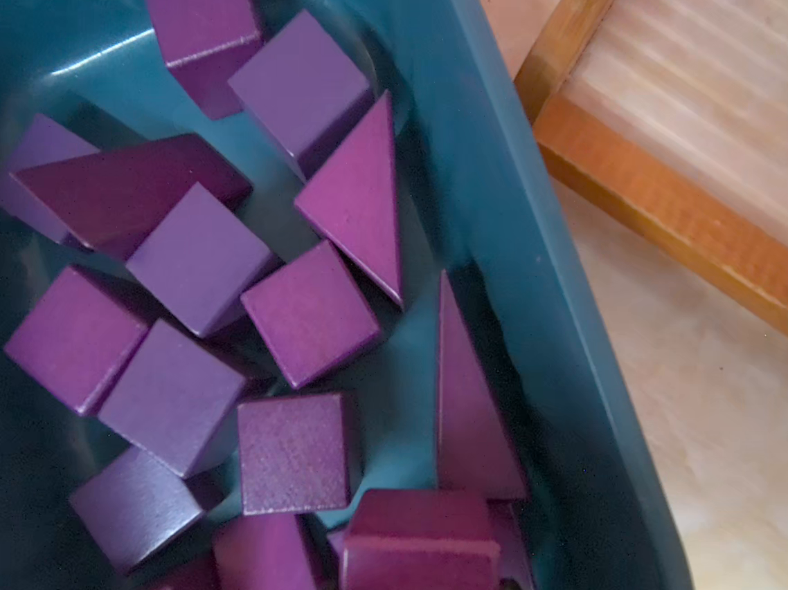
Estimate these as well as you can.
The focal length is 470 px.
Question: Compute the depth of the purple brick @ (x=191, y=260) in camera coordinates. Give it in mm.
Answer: 131 millimeters or so.

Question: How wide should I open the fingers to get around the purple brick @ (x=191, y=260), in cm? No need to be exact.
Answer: It measures about 3 centimeters.

